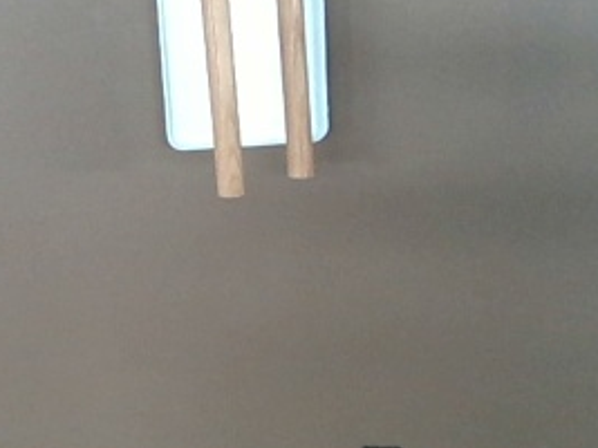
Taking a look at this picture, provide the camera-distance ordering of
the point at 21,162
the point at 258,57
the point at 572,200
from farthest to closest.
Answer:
the point at 572,200 → the point at 21,162 → the point at 258,57

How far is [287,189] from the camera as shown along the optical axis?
0.591m

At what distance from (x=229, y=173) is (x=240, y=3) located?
12.0 centimetres

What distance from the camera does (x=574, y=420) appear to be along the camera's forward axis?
0.656 m

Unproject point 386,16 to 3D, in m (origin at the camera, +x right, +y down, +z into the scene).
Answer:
(0.054, -0.133, 0.562)

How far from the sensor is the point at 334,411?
2.105 feet

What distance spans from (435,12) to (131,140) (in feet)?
0.699

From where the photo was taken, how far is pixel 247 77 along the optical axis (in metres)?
0.538

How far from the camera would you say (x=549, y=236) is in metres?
0.615

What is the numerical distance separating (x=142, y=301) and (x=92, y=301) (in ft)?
0.115

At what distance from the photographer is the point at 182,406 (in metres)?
0.632

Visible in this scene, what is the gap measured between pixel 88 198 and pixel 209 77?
0.178 metres

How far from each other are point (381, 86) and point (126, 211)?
0.189 m

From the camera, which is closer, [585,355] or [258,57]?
[258,57]

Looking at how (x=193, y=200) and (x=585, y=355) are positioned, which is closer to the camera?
(x=193, y=200)

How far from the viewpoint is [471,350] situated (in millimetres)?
635

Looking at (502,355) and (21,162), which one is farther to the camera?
(502,355)

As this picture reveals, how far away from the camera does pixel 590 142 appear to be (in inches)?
23.52

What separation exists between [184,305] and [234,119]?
0.199 metres

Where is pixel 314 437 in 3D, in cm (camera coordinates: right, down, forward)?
(0.9, 15.4, 64.7)

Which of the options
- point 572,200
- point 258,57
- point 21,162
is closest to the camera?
point 258,57

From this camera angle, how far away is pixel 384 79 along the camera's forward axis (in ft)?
1.884

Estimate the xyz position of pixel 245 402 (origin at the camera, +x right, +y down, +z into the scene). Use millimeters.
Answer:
(-41, 127, 635)
